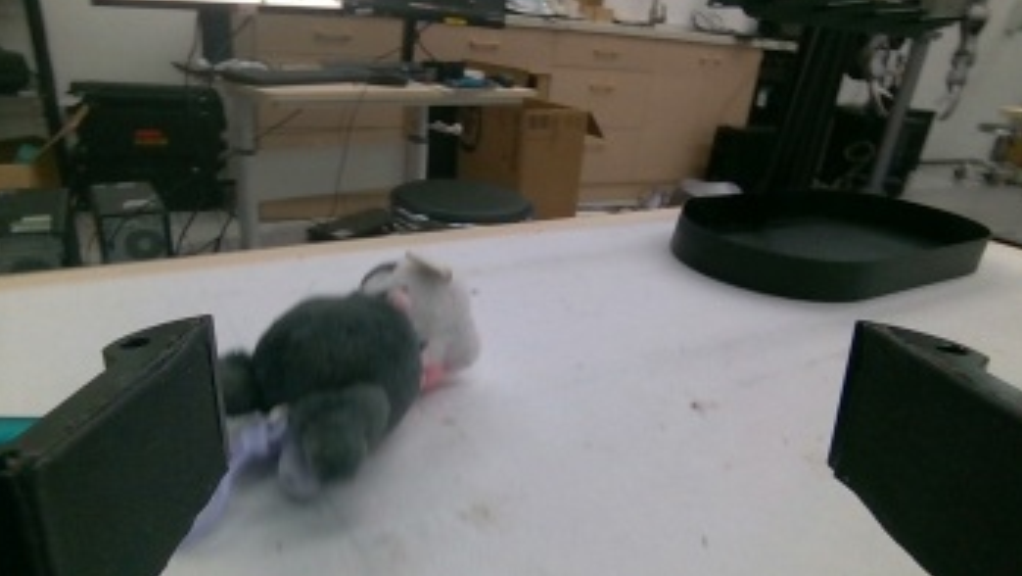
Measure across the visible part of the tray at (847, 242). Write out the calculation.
Actual span ≈ 24.4 cm
Edges: (671, 246), (985, 246)
Span in pixels = 985 - 671 = 314 px
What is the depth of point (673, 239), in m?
0.497
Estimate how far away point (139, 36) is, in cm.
258.5
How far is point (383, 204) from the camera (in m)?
2.154
